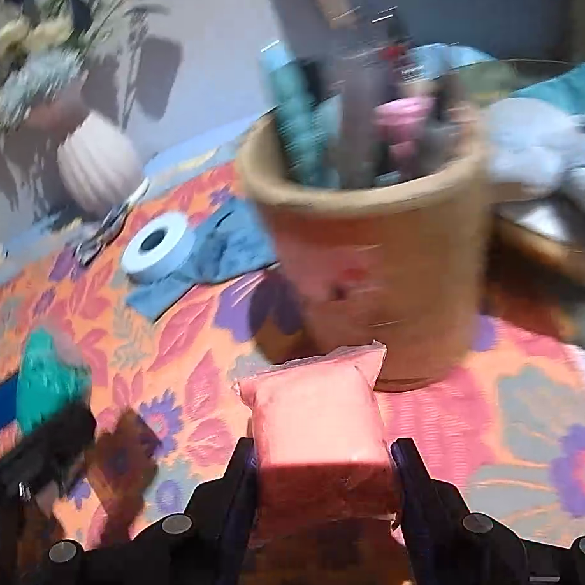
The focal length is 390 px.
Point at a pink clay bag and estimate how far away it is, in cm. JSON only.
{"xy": [320, 420], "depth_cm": 11.0}
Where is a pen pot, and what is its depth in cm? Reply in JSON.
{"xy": [375, 260], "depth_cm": 12.1}
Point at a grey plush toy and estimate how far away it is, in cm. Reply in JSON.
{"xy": [572, 158], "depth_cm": 13.8}
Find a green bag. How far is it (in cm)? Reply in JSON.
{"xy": [46, 372], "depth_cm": 11.7}
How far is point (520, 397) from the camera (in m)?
0.177
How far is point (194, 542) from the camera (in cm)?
7.3
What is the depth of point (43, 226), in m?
0.488
